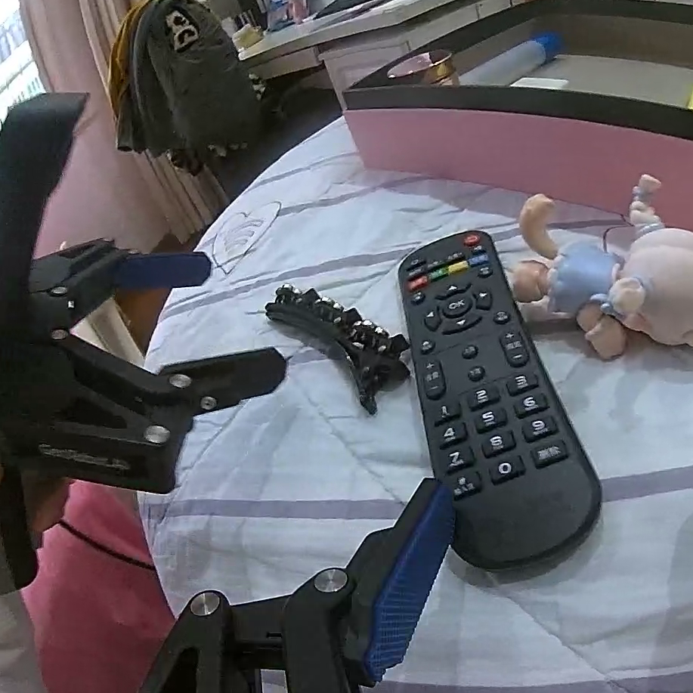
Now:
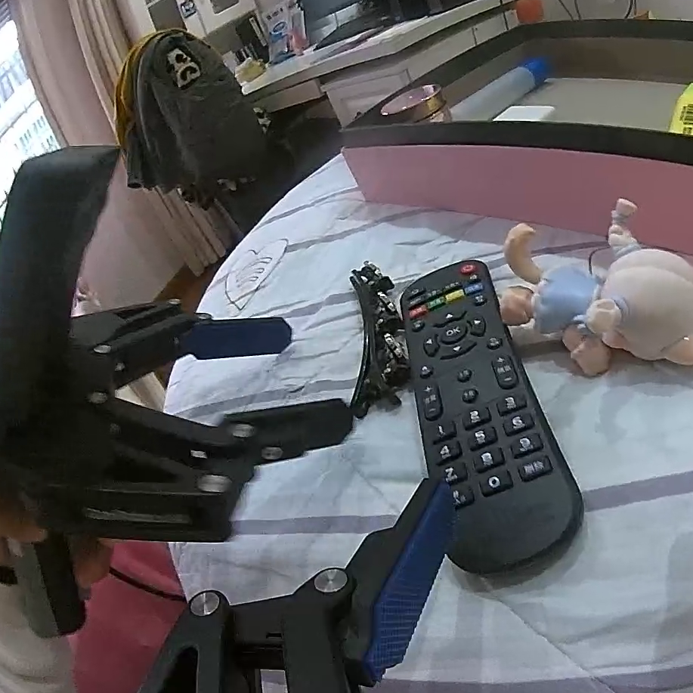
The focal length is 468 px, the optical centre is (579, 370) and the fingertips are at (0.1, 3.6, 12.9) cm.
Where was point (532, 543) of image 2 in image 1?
[546, 536]
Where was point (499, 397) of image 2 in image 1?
[509, 375]
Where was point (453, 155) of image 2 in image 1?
[463, 120]
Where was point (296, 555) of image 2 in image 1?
[285, 541]
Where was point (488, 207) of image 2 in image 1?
[497, 177]
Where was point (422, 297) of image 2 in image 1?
[422, 267]
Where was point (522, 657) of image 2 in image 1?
[533, 658]
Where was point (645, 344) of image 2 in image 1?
[667, 328]
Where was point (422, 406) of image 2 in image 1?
[423, 383]
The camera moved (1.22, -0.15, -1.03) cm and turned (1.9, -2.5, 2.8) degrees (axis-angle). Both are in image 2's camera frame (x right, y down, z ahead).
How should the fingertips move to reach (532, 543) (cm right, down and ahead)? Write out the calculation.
Match in image 1: (546, 536)
Lens distortion: small
Without the rotation = (546, 536) rotated by (-1.9, 2.5, -2.8) degrees = (575, 554)
Parallax in x = 575 − 532 = 43 px
Pixels from centre = 575 − 579 = -4 px
Depth = (focal length × move right − pixels from centre × move ahead) ÷ parallax = (468 × 1.22 − (-4) × (-1.03)) ÷ 43 = (570.96 − 4.12) ÷ 43 = 566.84 ÷ 43 = 13.2 cm
Right of the camera ≈ -1.4 cm
Down from the camera ≈ 5.1 cm
Offset = (right, down, depth) − fingertips = (-1.4, 5.1, 13.2) − (0.1, 3.6, 12.9) = (-1.5, 1.5, 0.3) cm
Between the fingers? maybe
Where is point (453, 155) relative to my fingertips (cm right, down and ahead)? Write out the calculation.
Match in image 1: (463, 120)
Lens distortion: too large to triangulate
Estimated depth ≈ 22.4 cm
Right of the camera ≈ -6.7 cm
Down from the camera ≈ -11.5 cm
Offset = (right, down, depth) − fingertips = (-6.7, -11.5, 22.4) − (0.1, 3.6, 12.9) = (-6.8, -15.1, 9.5) cm
Between the fingers? no
